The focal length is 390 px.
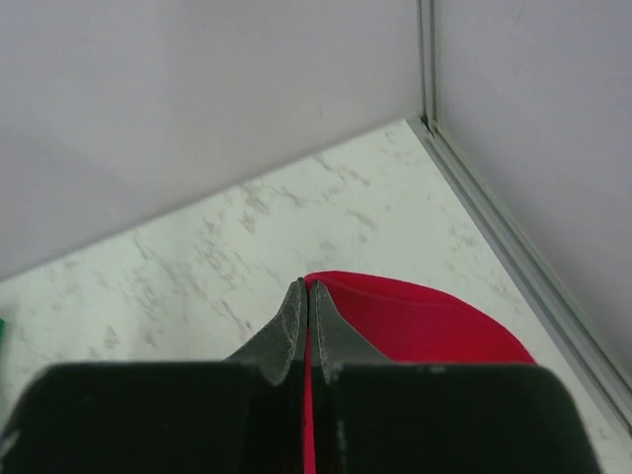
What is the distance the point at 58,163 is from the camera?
2.230 ft

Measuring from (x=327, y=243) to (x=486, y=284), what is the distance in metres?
0.263

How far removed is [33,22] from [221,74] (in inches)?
10.10

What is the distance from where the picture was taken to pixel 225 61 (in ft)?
2.044

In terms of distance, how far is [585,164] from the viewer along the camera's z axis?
42.3 cm

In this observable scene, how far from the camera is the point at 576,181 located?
44.8cm

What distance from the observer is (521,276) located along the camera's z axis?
567 millimetres

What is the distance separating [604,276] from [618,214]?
0.316 ft

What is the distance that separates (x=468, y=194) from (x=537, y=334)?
0.263m

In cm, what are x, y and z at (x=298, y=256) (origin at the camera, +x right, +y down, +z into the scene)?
(-2.7, 3.2, 68.0)

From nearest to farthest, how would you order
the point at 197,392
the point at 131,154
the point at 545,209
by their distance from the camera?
1. the point at 197,392
2. the point at 545,209
3. the point at 131,154

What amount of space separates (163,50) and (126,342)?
492 mm

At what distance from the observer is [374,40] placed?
0.663m

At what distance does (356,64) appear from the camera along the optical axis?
688 millimetres

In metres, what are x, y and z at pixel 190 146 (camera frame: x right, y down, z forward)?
(-0.234, -0.172, 0.727)

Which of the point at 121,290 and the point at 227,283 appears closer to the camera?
the point at 227,283

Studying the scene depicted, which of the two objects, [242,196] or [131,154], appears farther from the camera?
[242,196]

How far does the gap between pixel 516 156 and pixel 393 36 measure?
300mm

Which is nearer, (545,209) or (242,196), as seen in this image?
(545,209)

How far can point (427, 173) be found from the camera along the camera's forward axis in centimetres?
70.2

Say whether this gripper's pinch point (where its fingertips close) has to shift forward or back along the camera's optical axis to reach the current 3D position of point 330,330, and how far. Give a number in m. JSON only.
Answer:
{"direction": "back", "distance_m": 0.053}

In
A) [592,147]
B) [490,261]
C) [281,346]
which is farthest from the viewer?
[490,261]

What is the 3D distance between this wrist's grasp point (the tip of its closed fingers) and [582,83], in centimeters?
40.1

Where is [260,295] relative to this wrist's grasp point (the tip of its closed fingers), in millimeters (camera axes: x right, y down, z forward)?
(-90, 78, 509)

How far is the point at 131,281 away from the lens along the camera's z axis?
2.474 feet

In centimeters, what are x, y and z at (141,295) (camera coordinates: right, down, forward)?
(-32.7, 11.0, 72.9)

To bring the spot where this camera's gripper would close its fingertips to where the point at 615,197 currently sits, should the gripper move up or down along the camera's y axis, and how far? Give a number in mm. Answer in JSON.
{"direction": "up", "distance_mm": 63}
